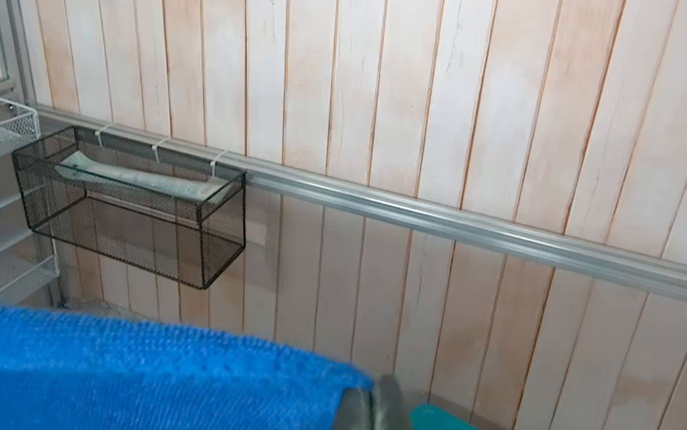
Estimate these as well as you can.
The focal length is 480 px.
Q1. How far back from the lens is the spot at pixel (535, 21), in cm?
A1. 53.8 cm

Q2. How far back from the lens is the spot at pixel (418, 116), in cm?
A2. 64.6 cm

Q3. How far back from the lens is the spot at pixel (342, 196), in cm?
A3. 71.1 cm

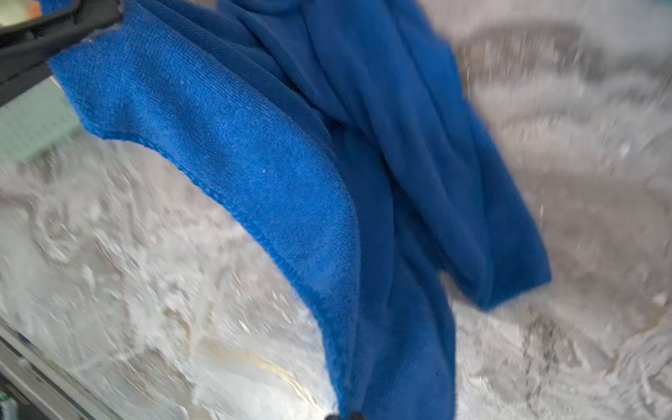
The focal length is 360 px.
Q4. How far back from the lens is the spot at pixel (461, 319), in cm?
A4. 24.1 cm

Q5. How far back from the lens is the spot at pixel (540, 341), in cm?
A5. 22.0 cm

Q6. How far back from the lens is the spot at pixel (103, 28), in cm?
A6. 14.5 cm

